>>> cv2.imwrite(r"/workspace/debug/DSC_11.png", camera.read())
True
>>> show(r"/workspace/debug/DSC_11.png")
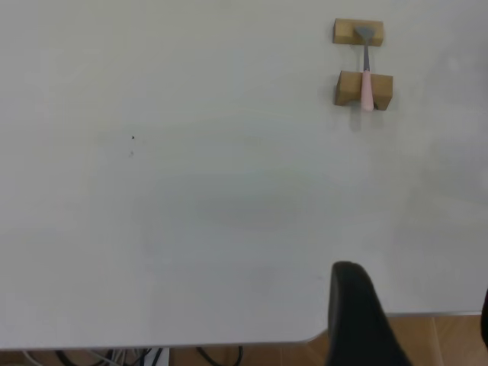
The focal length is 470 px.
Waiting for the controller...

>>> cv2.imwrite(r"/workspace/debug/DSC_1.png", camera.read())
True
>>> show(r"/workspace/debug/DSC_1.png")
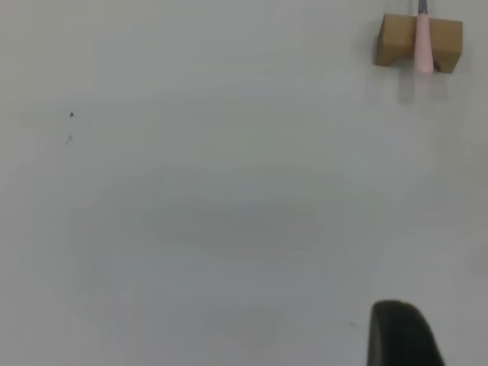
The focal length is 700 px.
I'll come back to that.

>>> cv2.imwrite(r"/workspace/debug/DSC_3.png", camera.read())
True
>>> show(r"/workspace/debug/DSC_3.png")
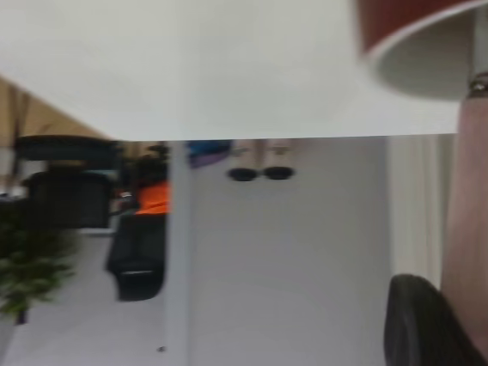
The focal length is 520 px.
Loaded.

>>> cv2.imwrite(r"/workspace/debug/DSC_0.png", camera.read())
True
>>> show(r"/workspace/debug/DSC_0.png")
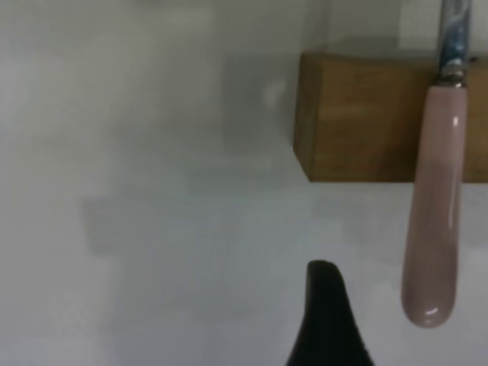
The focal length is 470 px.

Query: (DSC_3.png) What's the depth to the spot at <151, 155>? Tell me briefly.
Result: About 3291 millimetres from the camera.
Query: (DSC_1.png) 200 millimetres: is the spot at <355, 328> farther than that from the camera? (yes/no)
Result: Yes.
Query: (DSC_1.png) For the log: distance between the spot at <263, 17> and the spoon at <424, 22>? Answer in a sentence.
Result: I get 125 millimetres.
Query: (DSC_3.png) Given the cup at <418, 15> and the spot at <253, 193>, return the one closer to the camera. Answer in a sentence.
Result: It looks like the cup at <418, 15> is nearer.
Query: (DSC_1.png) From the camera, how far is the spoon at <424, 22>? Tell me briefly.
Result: Roughly 518 millimetres.
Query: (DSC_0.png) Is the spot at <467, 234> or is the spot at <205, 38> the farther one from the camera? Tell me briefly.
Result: the spot at <467, 234>
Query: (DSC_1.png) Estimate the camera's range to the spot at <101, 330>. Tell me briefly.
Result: Roughly 452 millimetres from the viewpoint.
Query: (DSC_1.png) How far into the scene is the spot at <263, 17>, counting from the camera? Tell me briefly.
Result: Close to 563 millimetres.
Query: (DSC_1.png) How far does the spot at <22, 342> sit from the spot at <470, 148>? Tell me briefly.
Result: Straight line: 333 millimetres.
